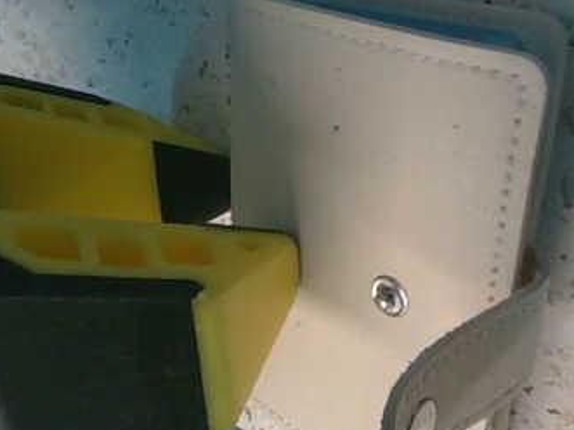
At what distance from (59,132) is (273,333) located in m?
0.07

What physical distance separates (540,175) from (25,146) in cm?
11.1

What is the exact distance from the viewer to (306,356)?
16.1cm

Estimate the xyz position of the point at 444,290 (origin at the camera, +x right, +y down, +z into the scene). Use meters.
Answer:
(0.030, 0.014, 0.125)

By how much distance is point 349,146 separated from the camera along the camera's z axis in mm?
131

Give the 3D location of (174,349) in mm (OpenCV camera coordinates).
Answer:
(-18, 22, 116)

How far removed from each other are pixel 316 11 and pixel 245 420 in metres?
0.14

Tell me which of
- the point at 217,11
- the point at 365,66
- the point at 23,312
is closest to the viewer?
the point at 23,312

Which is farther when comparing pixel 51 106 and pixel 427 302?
pixel 51 106

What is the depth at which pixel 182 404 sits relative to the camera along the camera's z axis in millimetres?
122

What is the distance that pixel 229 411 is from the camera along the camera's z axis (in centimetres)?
12.8

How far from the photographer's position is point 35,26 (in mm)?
216

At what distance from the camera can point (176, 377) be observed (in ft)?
0.39

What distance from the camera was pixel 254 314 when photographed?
0.428 feet

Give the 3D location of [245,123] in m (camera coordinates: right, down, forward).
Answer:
(-0.009, -0.020, 0.152)

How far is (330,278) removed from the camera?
146 millimetres

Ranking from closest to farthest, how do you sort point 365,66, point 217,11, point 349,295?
point 365,66, point 349,295, point 217,11

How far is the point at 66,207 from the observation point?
168 millimetres

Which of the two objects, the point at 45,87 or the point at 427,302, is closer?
the point at 427,302

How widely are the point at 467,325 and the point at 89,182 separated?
102 mm

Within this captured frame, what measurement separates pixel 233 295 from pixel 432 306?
38 mm

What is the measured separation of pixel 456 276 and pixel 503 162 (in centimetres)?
2.4

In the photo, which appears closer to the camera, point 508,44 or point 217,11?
point 508,44
